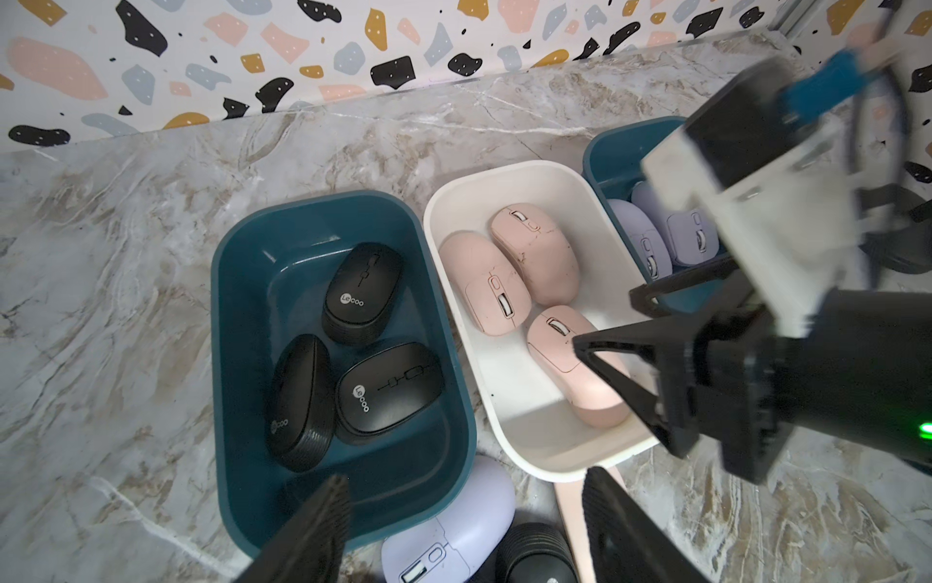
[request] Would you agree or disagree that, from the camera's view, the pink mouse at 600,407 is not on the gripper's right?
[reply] disagree
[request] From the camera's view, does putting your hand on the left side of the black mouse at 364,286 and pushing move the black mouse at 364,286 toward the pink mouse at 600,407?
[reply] yes
